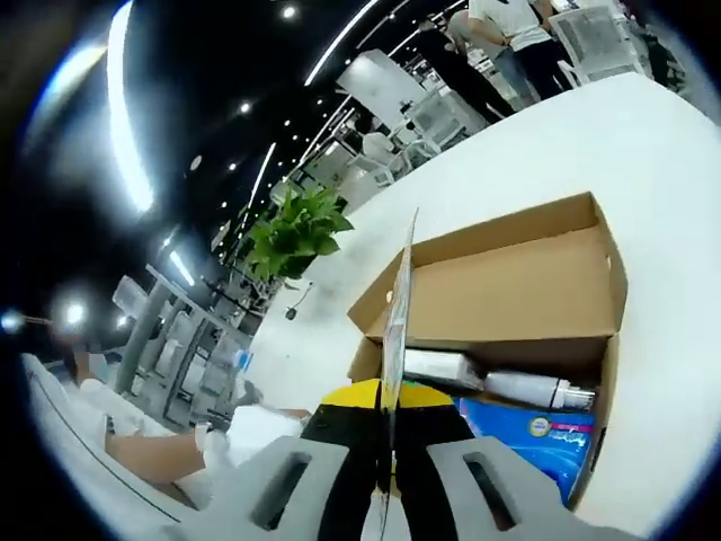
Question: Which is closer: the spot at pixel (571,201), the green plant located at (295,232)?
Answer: The spot at pixel (571,201).

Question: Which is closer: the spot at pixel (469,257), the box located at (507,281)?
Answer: The box located at (507,281).

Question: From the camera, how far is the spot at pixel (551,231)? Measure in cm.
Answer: 21.8cm.

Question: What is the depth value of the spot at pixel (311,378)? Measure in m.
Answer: 0.552m.

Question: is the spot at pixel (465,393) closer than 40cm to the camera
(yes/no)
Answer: Yes.

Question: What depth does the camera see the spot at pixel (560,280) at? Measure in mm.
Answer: 167mm.

